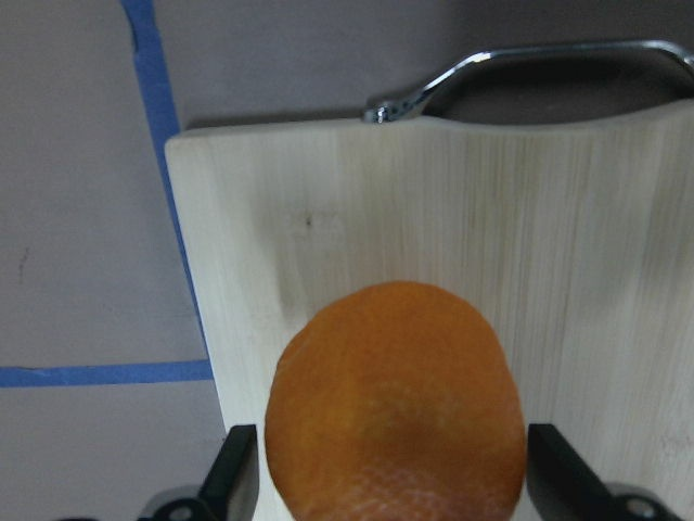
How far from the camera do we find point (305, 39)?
15.4cm

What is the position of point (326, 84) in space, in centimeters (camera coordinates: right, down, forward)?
(-0.7, -5.6, 15.9)

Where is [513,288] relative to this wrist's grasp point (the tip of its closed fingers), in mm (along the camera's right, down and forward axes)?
(42, -49, 9)

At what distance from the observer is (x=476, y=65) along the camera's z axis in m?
0.152

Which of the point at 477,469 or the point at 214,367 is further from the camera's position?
the point at 214,367

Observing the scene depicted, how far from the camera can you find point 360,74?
0.157m

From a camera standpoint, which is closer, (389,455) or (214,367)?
(389,455)

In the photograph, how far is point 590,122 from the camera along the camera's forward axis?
15.2 centimetres

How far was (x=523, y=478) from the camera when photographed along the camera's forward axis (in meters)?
0.131

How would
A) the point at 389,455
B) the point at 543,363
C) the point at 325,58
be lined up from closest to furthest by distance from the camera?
the point at 389,455
the point at 325,58
the point at 543,363

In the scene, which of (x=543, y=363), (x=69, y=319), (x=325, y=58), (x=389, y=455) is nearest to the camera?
(x=389, y=455)

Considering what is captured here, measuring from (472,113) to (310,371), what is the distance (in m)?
0.093

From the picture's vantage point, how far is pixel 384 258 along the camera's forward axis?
0.550 ft

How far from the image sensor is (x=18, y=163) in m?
0.177

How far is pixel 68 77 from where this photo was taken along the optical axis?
0.536 feet

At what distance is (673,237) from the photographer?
0.158 m

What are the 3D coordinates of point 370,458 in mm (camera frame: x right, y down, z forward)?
(5, 45, 116)

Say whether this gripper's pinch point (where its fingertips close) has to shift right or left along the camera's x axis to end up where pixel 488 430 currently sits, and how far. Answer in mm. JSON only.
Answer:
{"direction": "right", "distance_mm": 21}

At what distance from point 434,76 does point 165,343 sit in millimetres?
144

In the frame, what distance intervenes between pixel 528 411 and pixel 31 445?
0.222 metres

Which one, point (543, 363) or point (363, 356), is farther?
point (543, 363)

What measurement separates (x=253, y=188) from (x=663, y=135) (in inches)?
4.89

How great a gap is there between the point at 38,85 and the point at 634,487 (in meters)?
0.265

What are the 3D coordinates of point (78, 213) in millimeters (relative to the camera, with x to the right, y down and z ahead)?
(-99, -18, 183)

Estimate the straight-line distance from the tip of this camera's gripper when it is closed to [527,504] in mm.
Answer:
89

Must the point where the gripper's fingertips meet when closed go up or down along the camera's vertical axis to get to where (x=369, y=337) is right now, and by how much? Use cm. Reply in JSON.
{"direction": "up", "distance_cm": 3.8}
